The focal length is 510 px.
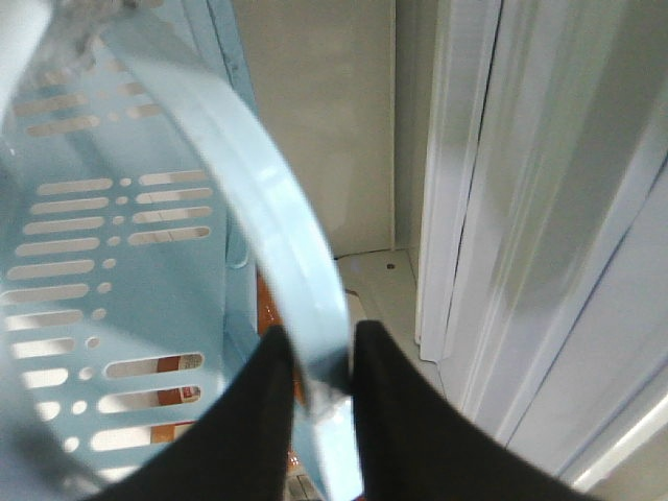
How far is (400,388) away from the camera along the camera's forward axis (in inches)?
3.43

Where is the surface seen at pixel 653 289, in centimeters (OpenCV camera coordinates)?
(12.8, 2.2, 20.0)

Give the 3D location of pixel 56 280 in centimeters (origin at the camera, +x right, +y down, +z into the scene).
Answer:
(-15.8, 2.9, 31.1)

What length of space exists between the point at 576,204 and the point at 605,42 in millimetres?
65

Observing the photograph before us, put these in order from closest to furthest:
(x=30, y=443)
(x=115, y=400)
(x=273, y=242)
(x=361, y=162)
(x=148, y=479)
(x=148, y=479) < (x=273, y=242) < (x=30, y=443) < (x=115, y=400) < (x=361, y=162)

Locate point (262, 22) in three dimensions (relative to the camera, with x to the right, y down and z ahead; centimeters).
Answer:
(-4.8, -17.3, 42.6)

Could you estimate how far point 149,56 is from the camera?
0.095 m

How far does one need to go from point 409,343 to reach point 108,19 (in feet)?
1.754

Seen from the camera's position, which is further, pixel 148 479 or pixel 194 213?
pixel 194 213

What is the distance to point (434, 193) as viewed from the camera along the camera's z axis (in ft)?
1.104

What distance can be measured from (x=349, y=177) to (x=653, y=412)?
37.8 cm

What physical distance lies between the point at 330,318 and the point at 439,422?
29 millimetres

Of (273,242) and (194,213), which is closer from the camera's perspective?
(273,242)

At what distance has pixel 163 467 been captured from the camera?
2.56 inches

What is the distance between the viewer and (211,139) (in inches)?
3.64

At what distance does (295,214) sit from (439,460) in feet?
0.159

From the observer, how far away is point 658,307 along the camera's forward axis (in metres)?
0.201

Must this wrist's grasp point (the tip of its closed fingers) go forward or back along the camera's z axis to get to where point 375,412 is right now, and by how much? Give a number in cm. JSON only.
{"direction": "back", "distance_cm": 3.3}

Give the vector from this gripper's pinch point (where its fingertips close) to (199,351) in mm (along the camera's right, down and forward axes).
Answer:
(-66, 35, 160)

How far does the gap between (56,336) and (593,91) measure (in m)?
0.284

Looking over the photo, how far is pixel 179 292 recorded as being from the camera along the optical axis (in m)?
0.310

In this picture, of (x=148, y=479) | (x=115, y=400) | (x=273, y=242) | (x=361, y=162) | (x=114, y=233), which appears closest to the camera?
(x=148, y=479)

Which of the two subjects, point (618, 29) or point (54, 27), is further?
point (618, 29)

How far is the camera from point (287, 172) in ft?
0.318

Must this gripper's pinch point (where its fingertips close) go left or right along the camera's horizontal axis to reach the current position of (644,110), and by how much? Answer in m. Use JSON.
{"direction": "right", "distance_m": 0.103}

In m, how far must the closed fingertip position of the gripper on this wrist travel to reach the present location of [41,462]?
0.094

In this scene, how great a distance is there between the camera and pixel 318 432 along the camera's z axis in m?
0.108
